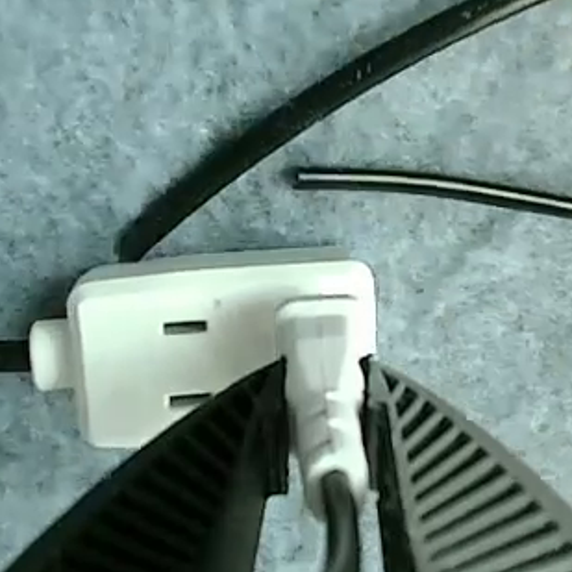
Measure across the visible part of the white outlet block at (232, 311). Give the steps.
Actual span: about 6.1 cm
Edge pixels: (39, 388), (359, 261)
Span in pixels = sqrt((359 - 39)^2 + (388 - 261)^2) = 344 px
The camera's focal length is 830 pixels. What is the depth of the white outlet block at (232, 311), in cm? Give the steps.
Depth = focal length * actual span / span in pixels = 830 * 6.1 / 344 = 14.7 cm
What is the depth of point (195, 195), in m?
0.14
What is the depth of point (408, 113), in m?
0.14
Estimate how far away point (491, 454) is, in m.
0.11
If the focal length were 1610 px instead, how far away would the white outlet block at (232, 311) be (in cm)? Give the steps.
Depth = focal length * actual span / span in pixels = 1610 * 6.1 / 344 = 28.5 cm
